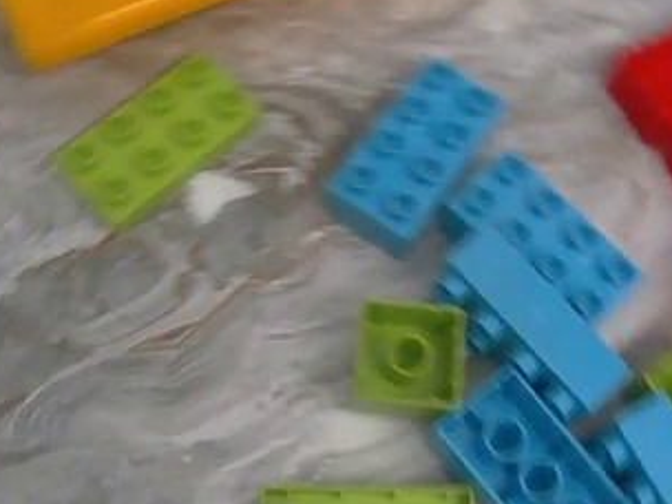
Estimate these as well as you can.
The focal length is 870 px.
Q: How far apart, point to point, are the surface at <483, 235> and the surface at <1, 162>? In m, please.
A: roughly 0.161 m
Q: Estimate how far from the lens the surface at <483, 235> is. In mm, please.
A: Somewhere near 267 mm.
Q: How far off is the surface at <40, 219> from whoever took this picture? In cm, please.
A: That's 29.3 cm.
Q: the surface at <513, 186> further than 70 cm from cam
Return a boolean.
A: false
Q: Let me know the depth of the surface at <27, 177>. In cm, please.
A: I'd estimate 29.8 cm.
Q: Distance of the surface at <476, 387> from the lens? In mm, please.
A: The depth is 277 mm.
